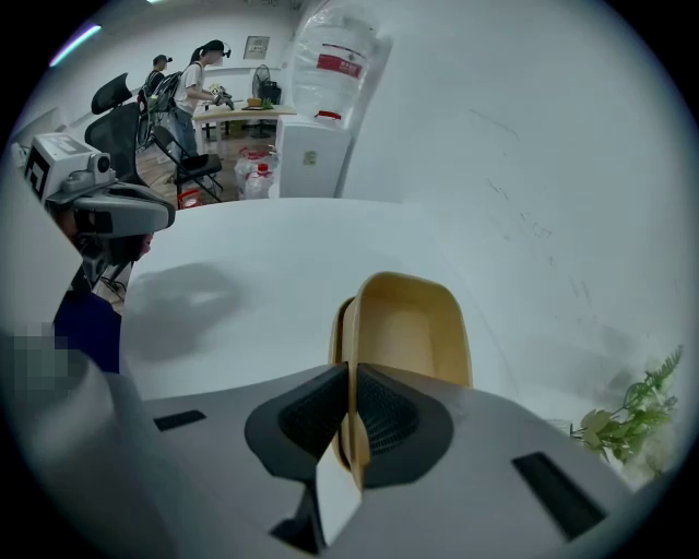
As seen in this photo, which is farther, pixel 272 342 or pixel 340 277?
pixel 340 277

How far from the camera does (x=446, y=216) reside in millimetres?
354

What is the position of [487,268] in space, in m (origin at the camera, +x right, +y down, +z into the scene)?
(0.287, -0.030, 0.292)

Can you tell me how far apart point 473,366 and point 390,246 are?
11.08 inches

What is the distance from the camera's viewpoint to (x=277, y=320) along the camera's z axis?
0.187 meters

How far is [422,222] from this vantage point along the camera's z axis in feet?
1.379

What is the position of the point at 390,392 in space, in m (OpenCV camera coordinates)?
(0.019, 0.056, 0.073)

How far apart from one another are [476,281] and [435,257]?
0.110m

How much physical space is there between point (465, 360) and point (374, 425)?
11.2 cm

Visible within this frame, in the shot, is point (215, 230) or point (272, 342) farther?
point (215, 230)

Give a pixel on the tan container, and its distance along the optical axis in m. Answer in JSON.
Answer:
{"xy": [411, 326], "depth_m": 0.152}

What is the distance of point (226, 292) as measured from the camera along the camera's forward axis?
181 mm

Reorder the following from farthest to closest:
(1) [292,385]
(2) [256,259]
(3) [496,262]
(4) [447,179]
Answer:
(4) [447,179], (3) [496,262], (2) [256,259], (1) [292,385]

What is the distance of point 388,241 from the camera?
33.5 centimetres

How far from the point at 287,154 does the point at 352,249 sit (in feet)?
1.933

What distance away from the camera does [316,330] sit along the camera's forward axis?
19.6 cm

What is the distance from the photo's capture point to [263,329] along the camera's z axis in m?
0.176

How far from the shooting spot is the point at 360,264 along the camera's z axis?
0.903 ft
